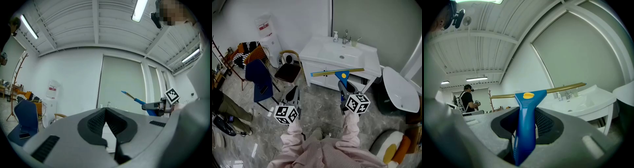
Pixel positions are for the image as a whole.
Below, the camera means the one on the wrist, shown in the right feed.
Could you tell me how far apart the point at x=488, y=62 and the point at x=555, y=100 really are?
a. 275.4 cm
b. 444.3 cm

a

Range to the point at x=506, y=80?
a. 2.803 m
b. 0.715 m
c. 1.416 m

a

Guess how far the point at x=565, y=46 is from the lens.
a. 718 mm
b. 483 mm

a

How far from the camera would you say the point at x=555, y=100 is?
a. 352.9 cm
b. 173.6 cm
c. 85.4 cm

c

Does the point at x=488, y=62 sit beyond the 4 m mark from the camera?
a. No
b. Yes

a

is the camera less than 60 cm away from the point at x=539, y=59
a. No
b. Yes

a

